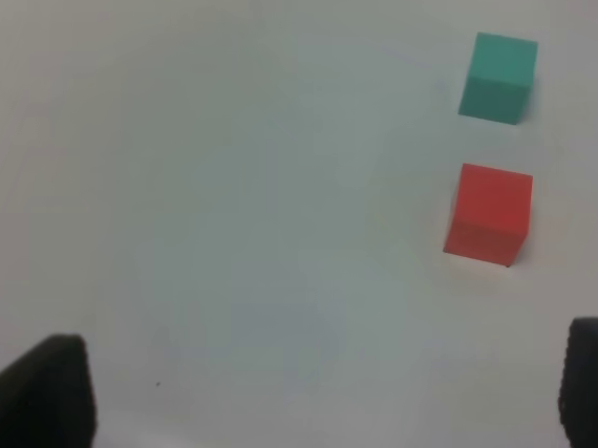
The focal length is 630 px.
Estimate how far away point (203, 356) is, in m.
0.341
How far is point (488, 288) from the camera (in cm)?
36.0
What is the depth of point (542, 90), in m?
0.446
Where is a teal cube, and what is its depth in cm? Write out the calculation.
Pixel: (499, 83)
Opposite edges: (491, 120), (507, 36)
Size in the image = √((507 − 491)² + (120 − 36)²) = 86 px
Real size ≈ 5.5 cm
Distance = focal length × real size ÷ size in the image = 630 × 5.5 ÷ 86 = 40.3 cm
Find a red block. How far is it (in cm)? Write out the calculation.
Pixel: (492, 209)
Opposite edges: (481, 259), (501, 170)
Size in the image = √((501 − 481)² + (259 − 170)²) = 91 px
Real size ≈ 5.2 cm
Distance = focal length × real size ÷ size in the image = 630 × 5.2 ÷ 91 = 36.0 cm
